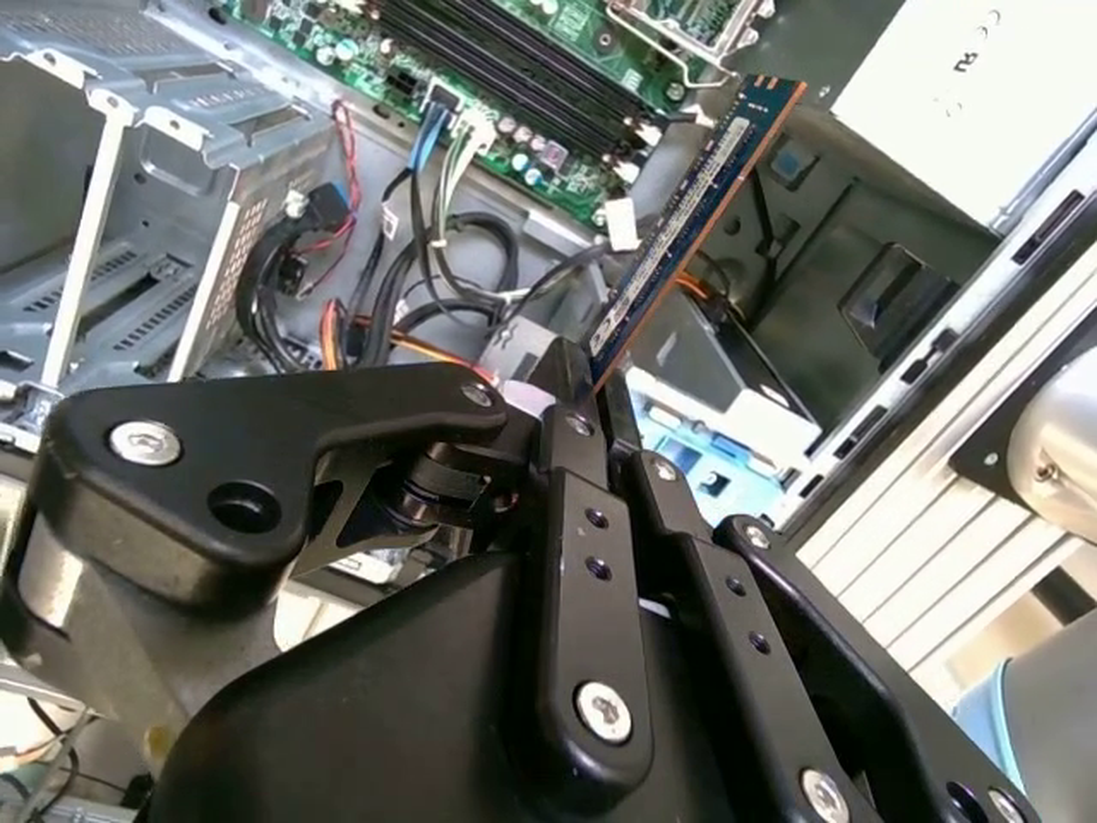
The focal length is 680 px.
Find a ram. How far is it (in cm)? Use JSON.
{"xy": [695, 225], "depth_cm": 13.7}
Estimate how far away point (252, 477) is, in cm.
7.1
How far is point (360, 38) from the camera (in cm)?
32.2
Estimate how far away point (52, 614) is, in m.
0.070
